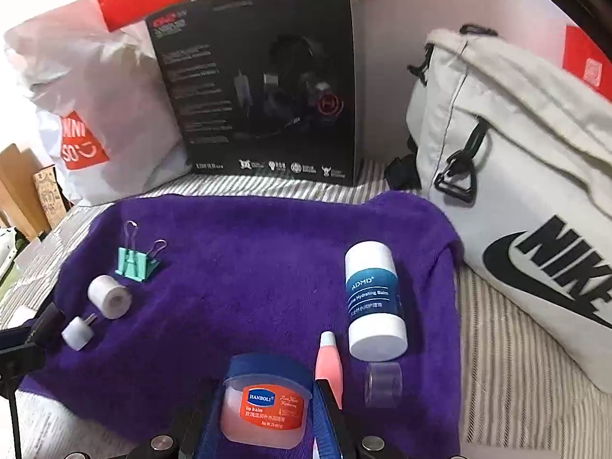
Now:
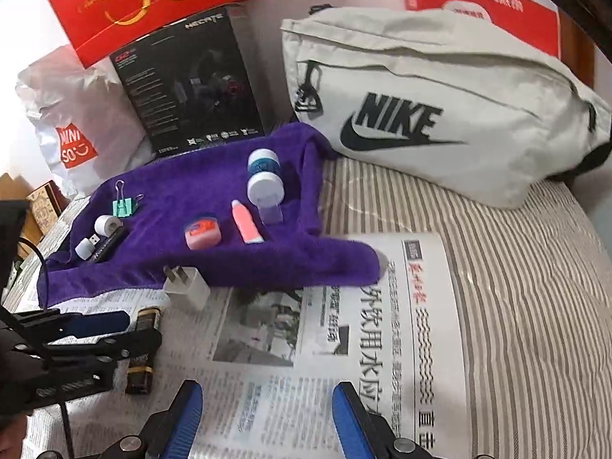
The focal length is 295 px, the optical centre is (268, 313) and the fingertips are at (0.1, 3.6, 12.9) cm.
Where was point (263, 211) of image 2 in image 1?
[369, 376]
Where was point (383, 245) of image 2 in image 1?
out of view
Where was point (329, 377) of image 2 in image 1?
out of view
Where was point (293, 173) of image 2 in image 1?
[411, 296]
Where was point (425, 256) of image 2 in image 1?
out of view
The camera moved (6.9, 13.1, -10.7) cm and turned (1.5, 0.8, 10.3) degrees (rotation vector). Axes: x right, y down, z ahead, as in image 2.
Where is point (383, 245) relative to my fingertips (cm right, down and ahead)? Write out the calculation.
Same point in image 1: out of view, so can't triangulate
Estimated depth ≈ 22.4 cm
Right of the camera ≈ 9.5 cm
Down from the camera ≈ -5.6 cm
Offset = (right, down, depth) − fingertips = (9.5, -5.6, 22.4) − (0.1, 3.6, 12.9) = (9.4, -9.2, 9.5) cm
Is that point where the fingertips would close? no
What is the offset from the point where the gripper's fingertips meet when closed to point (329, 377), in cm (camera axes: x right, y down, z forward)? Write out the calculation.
Same point in image 1: out of view, so can't triangulate
Estimated depth ≈ 18.3 cm
Right of the camera ≈ 3.9 cm
Down from the camera ≈ 4.1 cm
Offset = (right, down, depth) − fingertips = (3.9, 4.1, 18.3) − (0.1, 3.6, 12.9) = (3.8, 0.5, 5.4) cm
Is that point where the fingertips would close? no
